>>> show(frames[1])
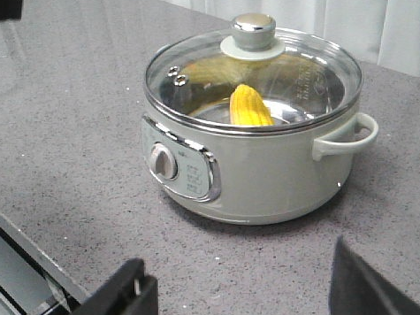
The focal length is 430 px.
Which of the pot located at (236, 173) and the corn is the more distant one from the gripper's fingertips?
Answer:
corn
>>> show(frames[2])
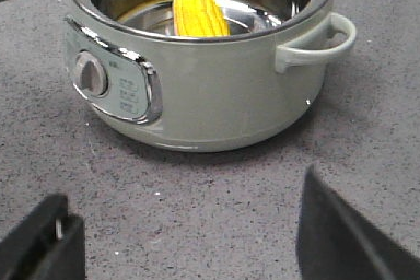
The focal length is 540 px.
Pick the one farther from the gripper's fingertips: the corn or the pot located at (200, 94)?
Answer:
corn
